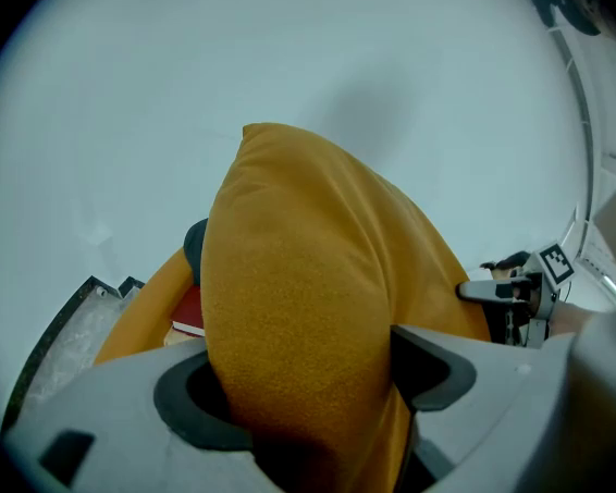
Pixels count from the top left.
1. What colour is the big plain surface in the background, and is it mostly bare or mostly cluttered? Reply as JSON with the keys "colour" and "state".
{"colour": "white", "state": "mostly bare"}
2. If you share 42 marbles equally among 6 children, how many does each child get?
Each child gets 7 marbles.
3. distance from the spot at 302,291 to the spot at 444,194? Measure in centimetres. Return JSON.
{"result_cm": 77.5}
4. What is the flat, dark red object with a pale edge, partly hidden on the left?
It looks like a red book.
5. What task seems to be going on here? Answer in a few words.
Gripping and moving a soft cushion
